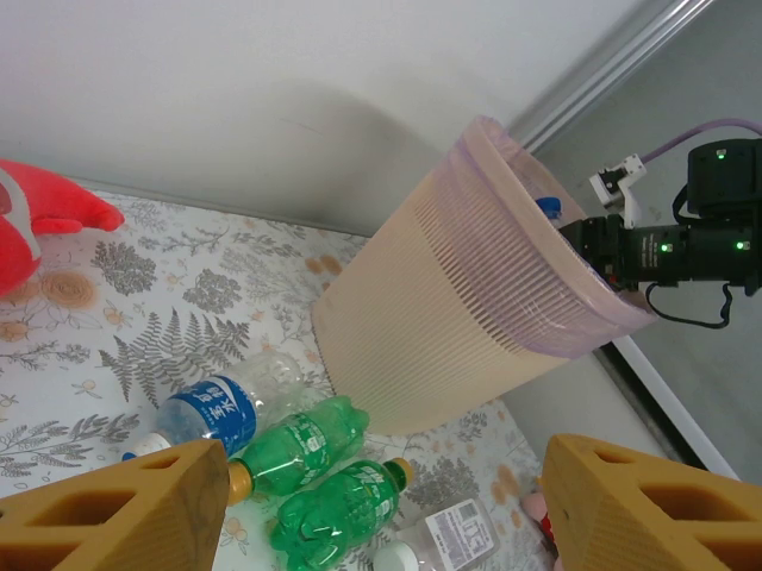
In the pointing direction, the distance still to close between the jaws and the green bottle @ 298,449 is 22 cm.
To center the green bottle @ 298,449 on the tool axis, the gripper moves 7 cm left and 21 cm down.
